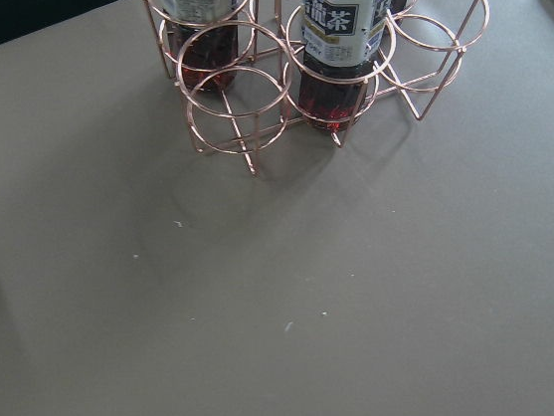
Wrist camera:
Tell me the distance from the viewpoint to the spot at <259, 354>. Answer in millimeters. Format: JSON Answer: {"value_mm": 389}
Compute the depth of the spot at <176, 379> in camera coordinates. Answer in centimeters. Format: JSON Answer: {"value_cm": 38.1}
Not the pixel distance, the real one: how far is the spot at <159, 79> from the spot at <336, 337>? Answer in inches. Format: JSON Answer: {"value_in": 12.2}
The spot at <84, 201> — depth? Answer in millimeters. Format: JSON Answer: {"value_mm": 431}
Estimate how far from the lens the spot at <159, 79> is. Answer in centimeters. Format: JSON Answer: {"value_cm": 47.8}
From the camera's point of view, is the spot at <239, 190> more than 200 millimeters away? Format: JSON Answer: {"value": true}
